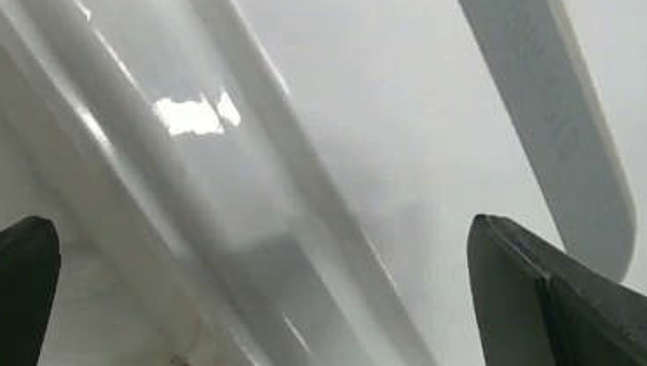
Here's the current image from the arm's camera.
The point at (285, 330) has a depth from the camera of 154 millimeters.
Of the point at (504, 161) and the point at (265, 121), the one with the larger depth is the point at (504, 161).
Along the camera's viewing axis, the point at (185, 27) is 132 millimeters out.
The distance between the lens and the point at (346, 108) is 157 millimeters.
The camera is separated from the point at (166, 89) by 131 millimeters.
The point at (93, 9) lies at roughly 122 millimeters from the camera.
